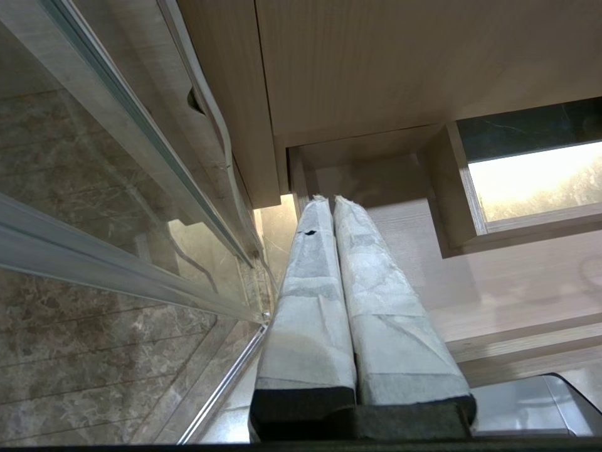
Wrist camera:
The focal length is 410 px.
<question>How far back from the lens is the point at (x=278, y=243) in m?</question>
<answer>1.009 m</answer>
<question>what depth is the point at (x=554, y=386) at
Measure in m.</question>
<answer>0.698 m</answer>
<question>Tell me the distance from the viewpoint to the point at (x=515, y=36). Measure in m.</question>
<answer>0.423 m</answer>
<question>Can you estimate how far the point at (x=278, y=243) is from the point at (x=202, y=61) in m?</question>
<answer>0.674 m</answer>
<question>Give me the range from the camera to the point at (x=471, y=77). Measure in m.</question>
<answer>0.492 m</answer>
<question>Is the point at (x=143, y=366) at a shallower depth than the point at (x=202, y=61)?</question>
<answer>nope</answer>
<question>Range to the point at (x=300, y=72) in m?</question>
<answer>0.413 m</answer>
